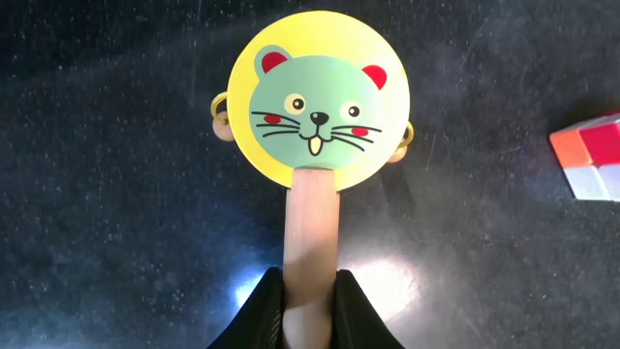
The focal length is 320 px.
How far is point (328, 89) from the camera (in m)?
0.085
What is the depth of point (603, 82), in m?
0.231
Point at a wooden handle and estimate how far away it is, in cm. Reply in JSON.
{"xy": [313, 198], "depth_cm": 8.5}
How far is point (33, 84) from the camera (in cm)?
21.7
